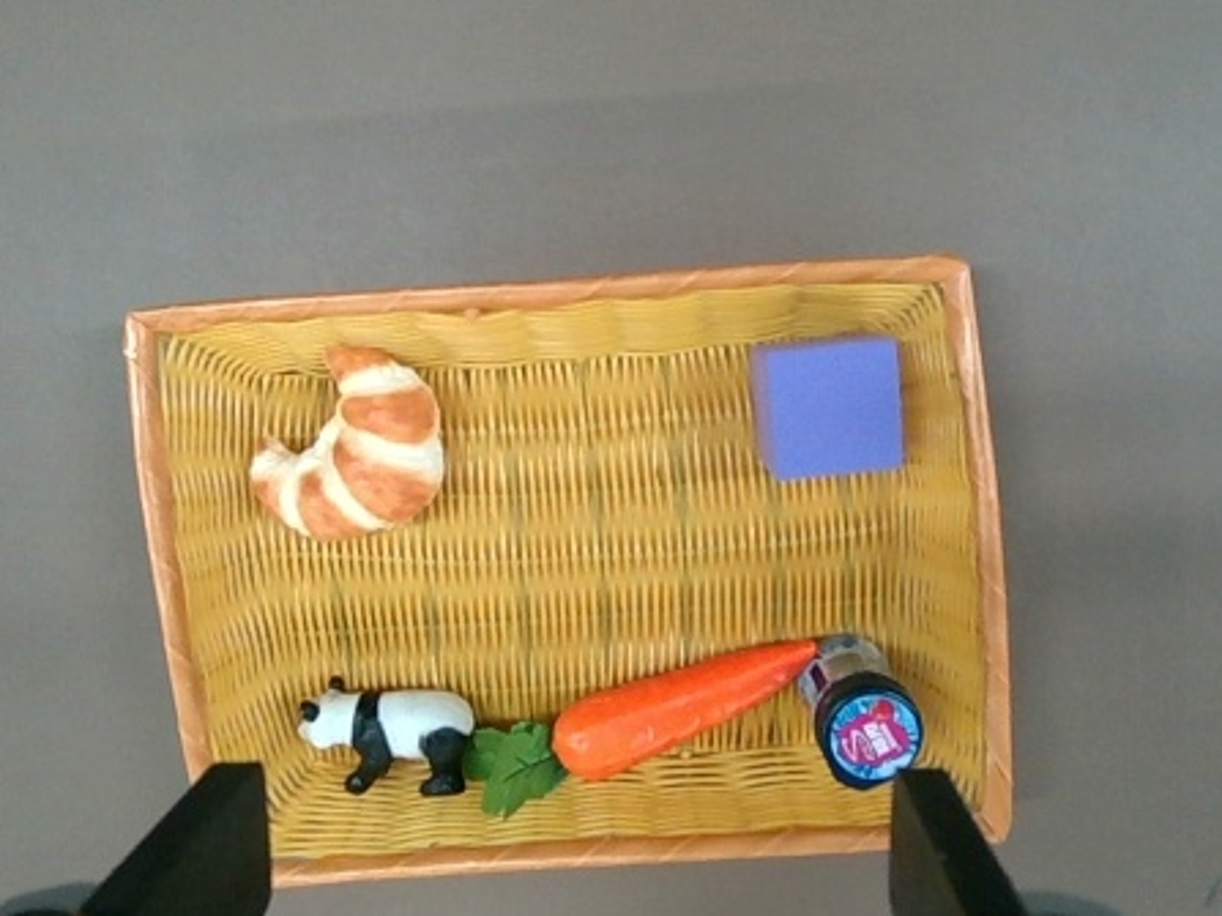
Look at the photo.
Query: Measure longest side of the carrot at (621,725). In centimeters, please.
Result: 13.6
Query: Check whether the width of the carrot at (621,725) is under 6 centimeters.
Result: yes
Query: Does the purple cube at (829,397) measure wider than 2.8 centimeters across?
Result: yes
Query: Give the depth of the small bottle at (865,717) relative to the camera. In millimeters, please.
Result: 477
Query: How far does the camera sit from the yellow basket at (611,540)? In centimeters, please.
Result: 55.6
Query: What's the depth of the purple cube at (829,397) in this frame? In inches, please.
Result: 19.2
